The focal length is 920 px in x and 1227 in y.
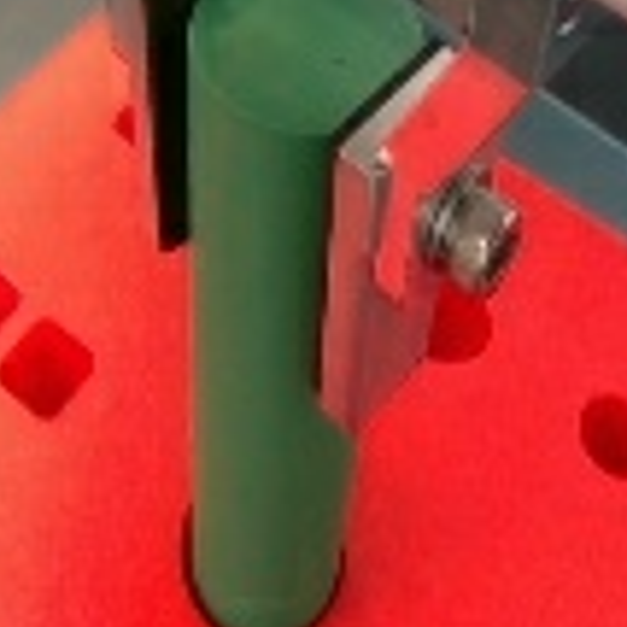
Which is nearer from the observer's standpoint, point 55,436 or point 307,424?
point 307,424

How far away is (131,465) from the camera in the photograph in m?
0.20

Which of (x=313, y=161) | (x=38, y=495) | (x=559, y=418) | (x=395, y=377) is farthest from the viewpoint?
(x=559, y=418)

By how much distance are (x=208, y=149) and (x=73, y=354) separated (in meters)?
0.11

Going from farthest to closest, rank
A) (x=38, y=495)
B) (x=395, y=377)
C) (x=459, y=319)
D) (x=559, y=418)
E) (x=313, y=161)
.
(x=459, y=319)
(x=559, y=418)
(x=38, y=495)
(x=395, y=377)
(x=313, y=161)

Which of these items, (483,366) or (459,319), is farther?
(459,319)

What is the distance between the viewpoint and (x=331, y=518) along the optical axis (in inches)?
6.70

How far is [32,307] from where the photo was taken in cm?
22.1

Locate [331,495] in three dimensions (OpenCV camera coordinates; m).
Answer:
(0.003, 0.025, 0.166)

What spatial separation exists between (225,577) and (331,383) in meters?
0.05

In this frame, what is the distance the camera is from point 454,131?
0.11 m

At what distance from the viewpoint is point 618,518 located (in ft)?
0.68

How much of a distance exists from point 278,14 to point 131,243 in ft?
0.38

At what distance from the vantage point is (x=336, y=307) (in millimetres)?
128

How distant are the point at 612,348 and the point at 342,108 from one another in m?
0.14

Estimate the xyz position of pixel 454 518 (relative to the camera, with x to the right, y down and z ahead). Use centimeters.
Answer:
(3.1, 3.4, 20.4)

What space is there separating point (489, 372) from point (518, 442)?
0.02m

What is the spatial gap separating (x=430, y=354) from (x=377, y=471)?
0.186ft

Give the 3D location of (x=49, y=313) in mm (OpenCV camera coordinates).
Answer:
(-65, 0, 221)

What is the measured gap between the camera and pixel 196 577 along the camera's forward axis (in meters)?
0.19

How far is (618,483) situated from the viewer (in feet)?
0.70

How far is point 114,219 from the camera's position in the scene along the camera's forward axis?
23.9cm
